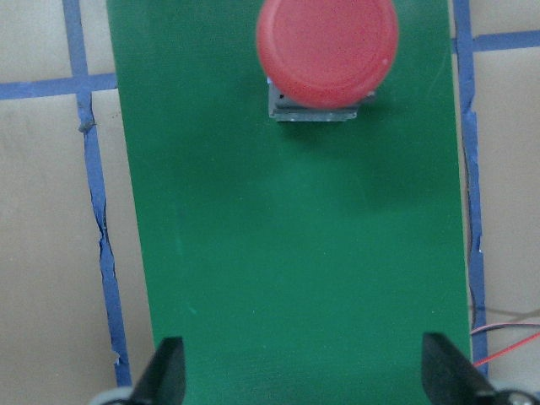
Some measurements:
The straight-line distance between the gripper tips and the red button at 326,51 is 0.112 metres.
